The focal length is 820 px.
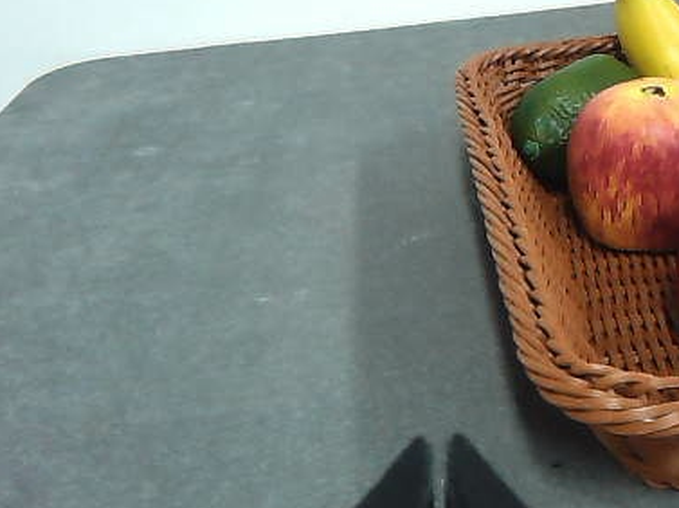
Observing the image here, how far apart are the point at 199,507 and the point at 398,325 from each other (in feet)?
0.371

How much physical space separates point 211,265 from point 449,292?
0.125 metres

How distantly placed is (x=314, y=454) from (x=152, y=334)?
0.114m

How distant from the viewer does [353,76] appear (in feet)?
2.053

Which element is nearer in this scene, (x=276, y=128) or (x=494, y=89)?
(x=494, y=89)

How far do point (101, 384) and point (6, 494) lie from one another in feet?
0.191

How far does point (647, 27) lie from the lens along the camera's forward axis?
1.281ft

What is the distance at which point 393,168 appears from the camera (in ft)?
1.581

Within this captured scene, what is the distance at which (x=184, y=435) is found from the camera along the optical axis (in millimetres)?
316

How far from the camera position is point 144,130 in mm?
586

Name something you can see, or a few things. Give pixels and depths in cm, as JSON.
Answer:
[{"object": "red-orange fruit", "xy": [652, 163], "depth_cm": 31.4}, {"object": "green fruit", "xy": [562, 105], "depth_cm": 38.2}]

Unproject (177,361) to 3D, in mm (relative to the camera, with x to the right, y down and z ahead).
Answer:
(-68, 45, 356)

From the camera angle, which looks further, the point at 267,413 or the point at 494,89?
the point at 494,89

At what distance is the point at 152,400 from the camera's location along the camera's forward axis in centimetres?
33.6

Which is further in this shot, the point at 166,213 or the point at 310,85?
the point at 310,85

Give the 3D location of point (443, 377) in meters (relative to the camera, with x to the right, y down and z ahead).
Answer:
(0.041, 0.049, 0.318)

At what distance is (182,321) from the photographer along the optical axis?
38.0 cm

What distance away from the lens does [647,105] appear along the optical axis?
32.1 centimetres
